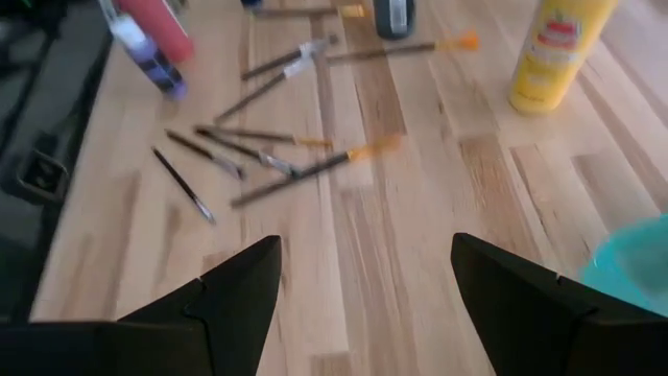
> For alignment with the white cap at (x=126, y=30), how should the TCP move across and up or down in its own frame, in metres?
Aligning the claw with the white cap at (x=126, y=30) in gripper coordinates takes 0.244 m to the left and 0.088 m up.
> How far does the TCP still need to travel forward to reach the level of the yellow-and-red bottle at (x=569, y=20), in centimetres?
Projected onto the approach axis, the distance from the fingertips to the yellow-and-red bottle at (x=569, y=20) comes to 17.3 cm.
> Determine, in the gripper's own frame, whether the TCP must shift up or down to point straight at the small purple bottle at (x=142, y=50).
To aim directly at the small purple bottle at (x=142, y=50), the end effector must shift, in its own frame, up.
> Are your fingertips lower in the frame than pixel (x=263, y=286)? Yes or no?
No.
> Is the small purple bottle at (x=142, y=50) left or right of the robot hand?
Measured against the claw, the small purple bottle at (x=142, y=50) lies left.
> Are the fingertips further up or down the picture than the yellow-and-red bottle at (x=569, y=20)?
In the picture, the fingertips appear further down.
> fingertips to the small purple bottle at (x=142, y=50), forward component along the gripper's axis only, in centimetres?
The approach-axis offset between the TCP and the small purple bottle at (x=142, y=50) is 31.5 cm.
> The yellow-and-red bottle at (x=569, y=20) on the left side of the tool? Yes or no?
No.
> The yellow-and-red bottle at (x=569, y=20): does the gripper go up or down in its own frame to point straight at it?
In the tool frame, pointing straight at the yellow-and-red bottle at (x=569, y=20) requires the gripper to move up.
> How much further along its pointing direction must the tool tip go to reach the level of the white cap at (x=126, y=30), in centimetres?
Depth-wise, along the approach, the white cap at (x=126, y=30) lies in front of the fingers by 30.3 cm.
